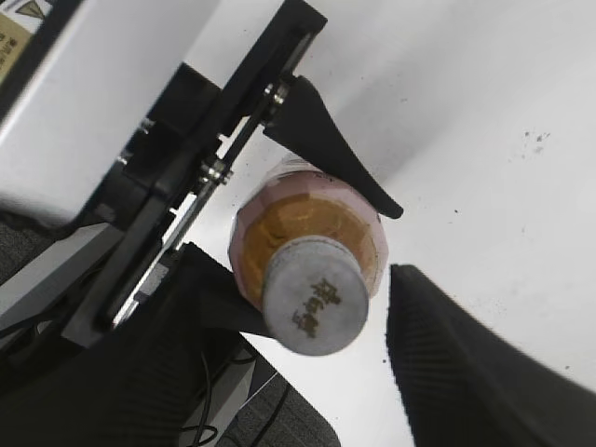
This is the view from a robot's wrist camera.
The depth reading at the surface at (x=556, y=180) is 33.3 cm.
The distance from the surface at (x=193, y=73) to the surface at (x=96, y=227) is 77.9 cm.
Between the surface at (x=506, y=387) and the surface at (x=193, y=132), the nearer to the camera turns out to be the surface at (x=506, y=387).
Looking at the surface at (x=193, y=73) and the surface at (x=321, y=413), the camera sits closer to the surface at (x=193, y=73).
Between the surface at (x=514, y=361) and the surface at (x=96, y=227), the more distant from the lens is the surface at (x=96, y=227).
